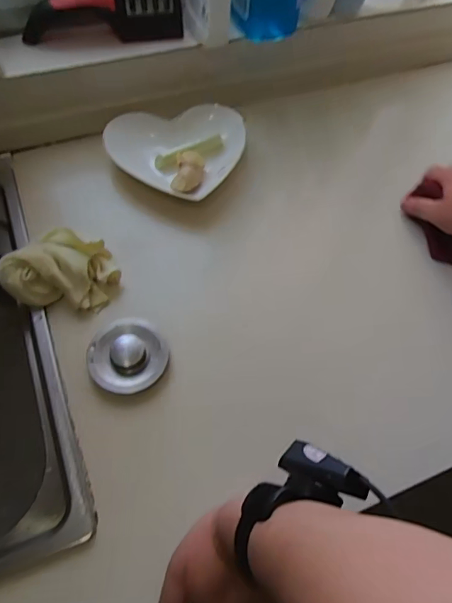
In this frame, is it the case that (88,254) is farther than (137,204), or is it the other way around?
(137,204)

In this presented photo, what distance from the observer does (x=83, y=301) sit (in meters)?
0.491

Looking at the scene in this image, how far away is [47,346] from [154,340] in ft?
0.387

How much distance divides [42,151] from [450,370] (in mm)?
606

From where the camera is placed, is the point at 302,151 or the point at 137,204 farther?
the point at 302,151

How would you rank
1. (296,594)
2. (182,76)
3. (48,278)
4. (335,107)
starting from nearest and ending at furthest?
(296,594) → (48,278) → (182,76) → (335,107)

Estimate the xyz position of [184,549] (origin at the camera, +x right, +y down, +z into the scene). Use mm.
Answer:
(-34, 206, 362)

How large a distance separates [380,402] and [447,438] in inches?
2.93

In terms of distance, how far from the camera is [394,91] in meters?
0.791

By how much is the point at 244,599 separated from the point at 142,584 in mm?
95

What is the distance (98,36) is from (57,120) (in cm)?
12.8

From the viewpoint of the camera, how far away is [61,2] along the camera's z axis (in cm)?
56.7

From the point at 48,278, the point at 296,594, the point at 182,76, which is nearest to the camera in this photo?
the point at 296,594

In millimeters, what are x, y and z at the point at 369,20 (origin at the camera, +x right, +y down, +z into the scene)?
(221, -432, 686)

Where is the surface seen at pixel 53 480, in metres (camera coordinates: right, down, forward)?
(-0.170, 0.176, 0.432)

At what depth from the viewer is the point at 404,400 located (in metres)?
0.484

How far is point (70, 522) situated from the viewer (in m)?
0.389

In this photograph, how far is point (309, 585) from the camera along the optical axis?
21.8 cm

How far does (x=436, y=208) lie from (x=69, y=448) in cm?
50.8

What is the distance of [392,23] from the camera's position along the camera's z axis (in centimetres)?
70.7

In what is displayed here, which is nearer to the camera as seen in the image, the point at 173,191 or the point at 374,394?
the point at 374,394

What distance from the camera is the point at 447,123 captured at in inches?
32.31

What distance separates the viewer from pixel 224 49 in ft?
2.062
